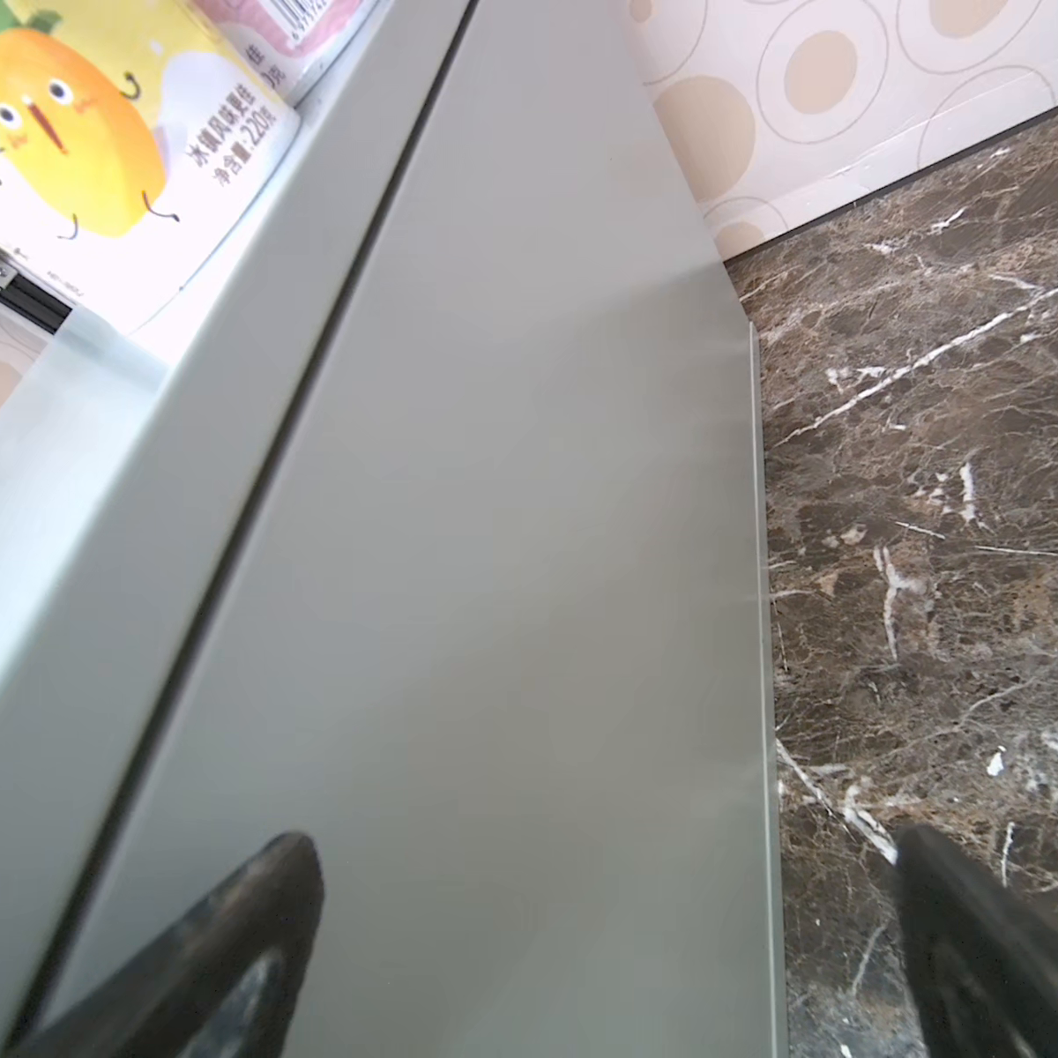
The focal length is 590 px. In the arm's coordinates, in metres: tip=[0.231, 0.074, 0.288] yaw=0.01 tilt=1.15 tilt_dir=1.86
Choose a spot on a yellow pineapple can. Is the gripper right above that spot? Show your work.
Yellow pineapple can: at (85, 126)
Spot straight below the gripper: (899, 929)
Offset right in the image ≈ -0.063 m
Offset up in the image ≈ 0.119 m
Image right, in the arm's axes = (cos(yaw), sin(yaw)) = (cos(0.01), sin(0.01)) = (1.000, 0.010)
Image up, in the arm's axes = (-sin(yaw), cos(yaw)) = (-0.010, 1.000)
Move = offset right · image right + offset up · image up = -0.063 · (1.000, 0.010) + 0.119 · (-0.010, 1.000) = (-0.064, 0.118) m
Target = tip + move = (0.231, 0.074) + (-0.064, 0.118) = (0.167, 0.192) m
Distance to move = √((-0.064)² + 0.118²) = 0.134 m
Lined up (within 0.02 m)? 0.134 ≥ 0.02, so no
